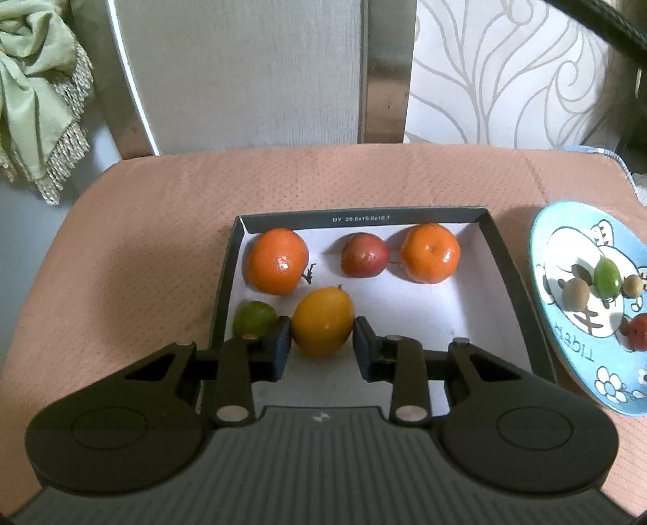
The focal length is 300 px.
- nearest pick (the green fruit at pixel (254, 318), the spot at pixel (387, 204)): the green fruit at pixel (254, 318)
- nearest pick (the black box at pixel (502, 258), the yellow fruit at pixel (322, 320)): the yellow fruit
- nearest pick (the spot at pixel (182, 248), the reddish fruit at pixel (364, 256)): the reddish fruit at pixel (364, 256)
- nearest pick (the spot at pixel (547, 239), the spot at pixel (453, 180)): the spot at pixel (547, 239)
